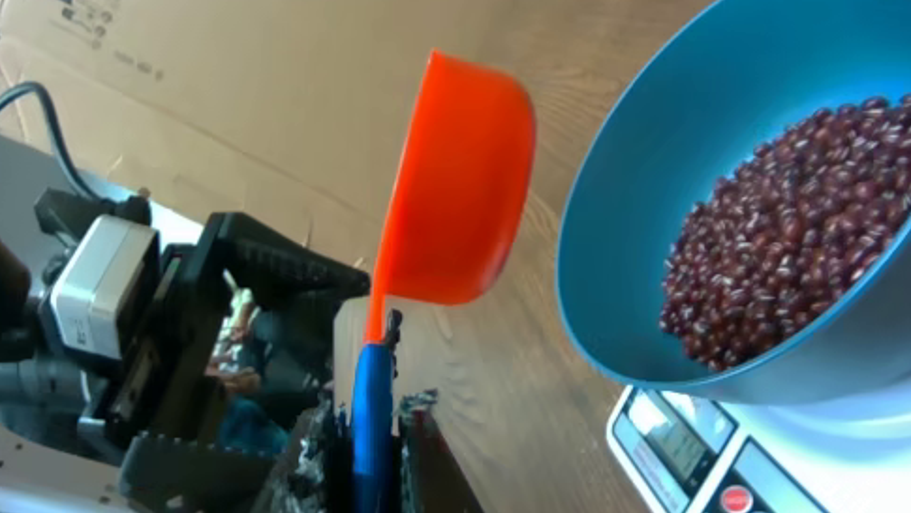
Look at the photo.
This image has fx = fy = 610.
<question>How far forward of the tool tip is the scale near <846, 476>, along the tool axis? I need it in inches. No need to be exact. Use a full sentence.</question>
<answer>To be level with the scale near <846, 476>, the gripper must still advance 3 inches.</answer>
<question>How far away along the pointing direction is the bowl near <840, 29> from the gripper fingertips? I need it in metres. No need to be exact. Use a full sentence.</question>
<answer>Projected onto the approach axis, the distance from the fingertips to the bowl near <840, 29> comes to 0.17 metres.</answer>
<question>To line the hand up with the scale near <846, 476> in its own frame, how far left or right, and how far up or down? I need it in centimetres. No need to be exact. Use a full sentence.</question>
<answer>The in-plane displacement from the gripper axis to the scale near <846, 476> amounts to 16 centimetres to the right and 10 centimetres down.</answer>
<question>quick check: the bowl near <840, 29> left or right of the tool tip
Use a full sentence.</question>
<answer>To bring the tool in line with the bowl near <840, 29>, nudge it right.</answer>
